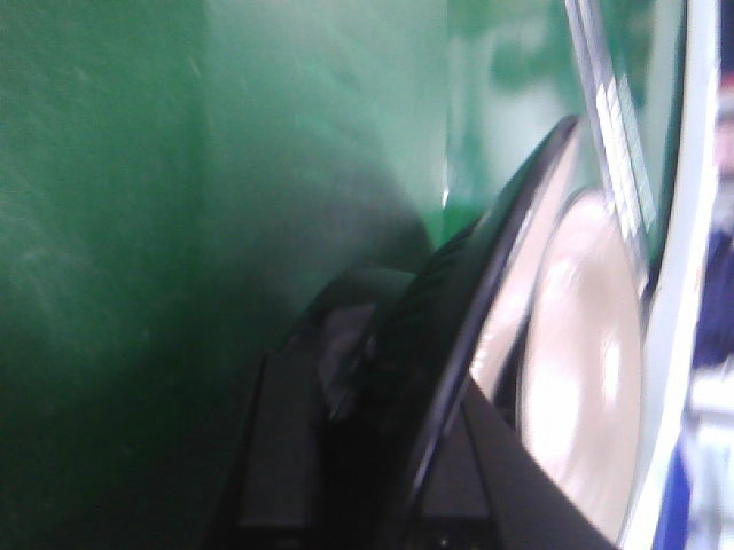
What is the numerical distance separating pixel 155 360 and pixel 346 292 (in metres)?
0.064

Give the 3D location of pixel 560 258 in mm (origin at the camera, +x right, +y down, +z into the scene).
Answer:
(94, 4, 260)

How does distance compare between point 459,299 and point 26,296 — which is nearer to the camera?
point 459,299

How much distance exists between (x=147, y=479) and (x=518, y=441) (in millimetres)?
50

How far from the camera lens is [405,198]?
0.255 m

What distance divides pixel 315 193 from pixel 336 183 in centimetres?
1.4

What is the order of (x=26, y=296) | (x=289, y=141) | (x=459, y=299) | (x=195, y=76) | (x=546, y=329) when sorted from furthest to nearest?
(x=546, y=329) → (x=289, y=141) → (x=195, y=76) → (x=26, y=296) → (x=459, y=299)

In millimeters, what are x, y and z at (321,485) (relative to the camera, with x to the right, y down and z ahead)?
(-4, 32, 78)

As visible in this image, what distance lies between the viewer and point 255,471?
2.92 inches

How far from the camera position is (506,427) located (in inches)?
3.24

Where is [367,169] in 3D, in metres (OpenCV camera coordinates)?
(0.005, -0.032, 0.224)

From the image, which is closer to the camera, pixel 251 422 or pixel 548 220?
pixel 251 422

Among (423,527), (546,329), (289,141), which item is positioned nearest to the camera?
(423,527)

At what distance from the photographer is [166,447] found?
0.445 feet

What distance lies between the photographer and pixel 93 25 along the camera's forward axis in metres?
0.123

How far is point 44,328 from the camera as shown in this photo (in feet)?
0.374

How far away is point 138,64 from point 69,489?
9.4 centimetres

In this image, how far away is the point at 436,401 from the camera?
0.075 m

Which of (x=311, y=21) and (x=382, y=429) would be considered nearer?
(x=382, y=429)

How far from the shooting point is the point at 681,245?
82.4cm

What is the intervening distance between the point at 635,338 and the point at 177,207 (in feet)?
0.836

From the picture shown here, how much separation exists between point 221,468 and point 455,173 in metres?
0.244

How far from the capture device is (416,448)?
71 mm
